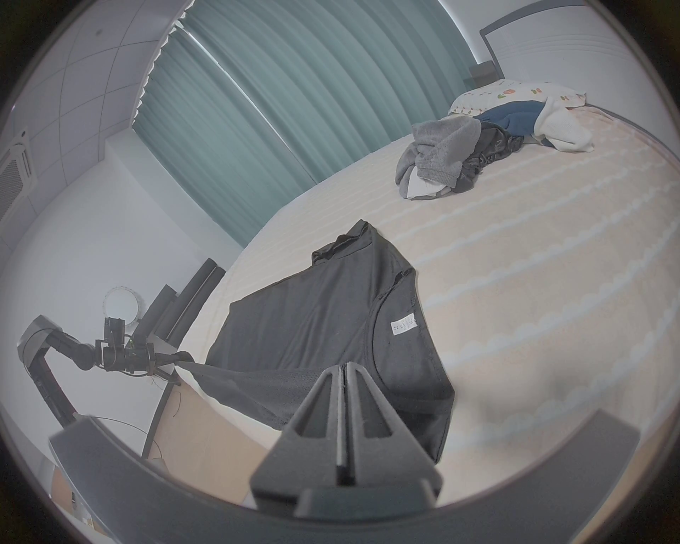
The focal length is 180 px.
(1) Guess how far the point at [381, 236] is from the lens.
A: 136.9 cm
B: 33.2 cm
C: 67.4 cm
Solution: B
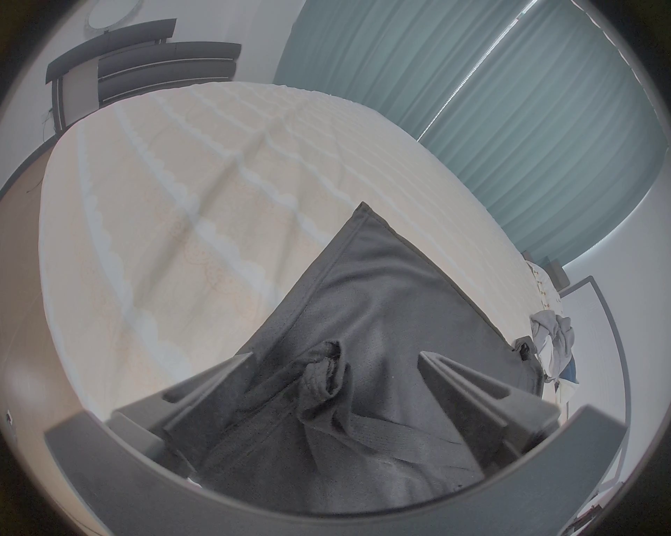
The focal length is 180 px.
(2) Guess how far the point at [483, 144] is from the lens.
A: 149.1 cm
B: 91.6 cm
Solution: B
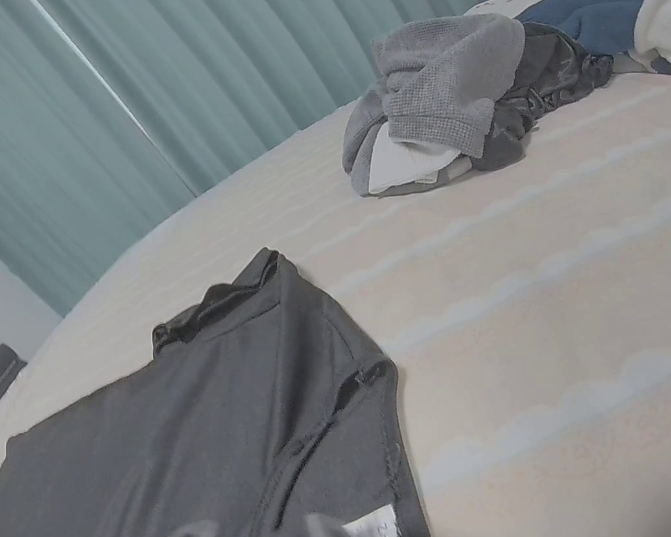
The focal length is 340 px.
(3) Guess how far the point at [156, 526] is from the lens.
A: 22.2 cm
B: 13.7 cm
Solution: B
